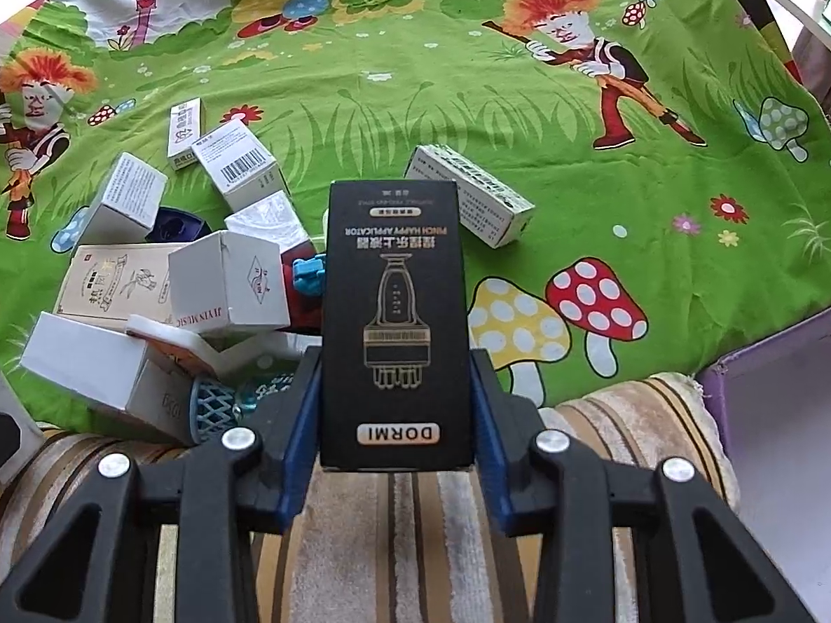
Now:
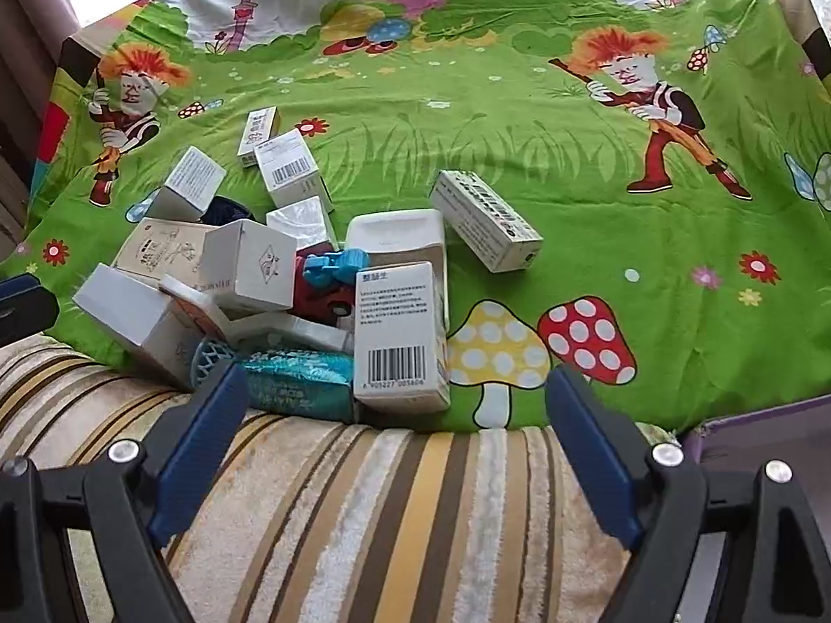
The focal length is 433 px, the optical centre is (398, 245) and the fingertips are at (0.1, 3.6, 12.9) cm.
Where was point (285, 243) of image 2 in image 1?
[269, 251]
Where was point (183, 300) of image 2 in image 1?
[162, 342]
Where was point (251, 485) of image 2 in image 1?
[332, 552]
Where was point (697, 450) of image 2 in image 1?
[719, 387]
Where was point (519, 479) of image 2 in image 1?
[603, 457]
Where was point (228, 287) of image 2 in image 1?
[219, 317]
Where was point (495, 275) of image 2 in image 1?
[495, 250]
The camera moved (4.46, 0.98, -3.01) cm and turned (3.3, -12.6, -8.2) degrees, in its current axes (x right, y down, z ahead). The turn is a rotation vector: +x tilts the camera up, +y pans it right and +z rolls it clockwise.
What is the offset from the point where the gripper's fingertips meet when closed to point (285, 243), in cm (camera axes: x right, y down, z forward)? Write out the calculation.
In image 1: (269, 251)
Lens distortion: small
Without the rotation = (269, 251) rotated by (-3.3, 12.6, 8.2) degrees = (366, 264)
Disparity in x = 366 - 285 = 81 px
Pixels from centre = 366 - 398 = -32 px
Depth = (focal length * move right - pixels from centre * move ahead) / disparity = (433 * 4.46 - (-32) * (-3.01)) / 81 = (1931.18 - 96.32) / 81 = 1834.86 / 81 = 22.7 cm
Right of the camera = (x - centre x) * depth / focal length = (285 - 398) * 22.7 / 433 = -5.9 cm
Down from the camera = (y - centre y) * depth / focal length = (243 - 245) * 22.7 / 433 = -0.1 cm
Offset = (right, down, depth) - fingertips = (-5.9, -0.1, 22.7) - (0.1, 3.6, 12.9) = (-6.0, -3.7, 9.8) cm
If I closed now, would that point be between the fingertips? no
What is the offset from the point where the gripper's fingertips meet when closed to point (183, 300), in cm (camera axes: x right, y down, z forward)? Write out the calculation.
In image 1: (162, 342)
Lens distortion: large, but it mostly cancels out here
Without the rotation = (162, 342) rotated by (-3.3, 12.6, 8.2) degrees = (260, 333)
Disparity in x = 260 - 183 = 77 px
Pixels from centre = 260 - 398 = -138 px
Depth = (focal length * move right - pixels from centre * move ahead) / disparity = (433 * 4.46 - (-138) * (-3.01)) / 77 = (1931.18 - 415.38) / 77 = 1515.8 / 77 = 19.7 cm
Right of the camera: about -10.8 cm
Down from the camera: about 2.8 cm
Offset = (right, down, depth) - fingertips = (-10.8, 2.8, 19.7) - (0.1, 3.6, 12.9) = (-10.9, -0.8, 6.8) cm
If I closed now, would that point be between the fingertips? no
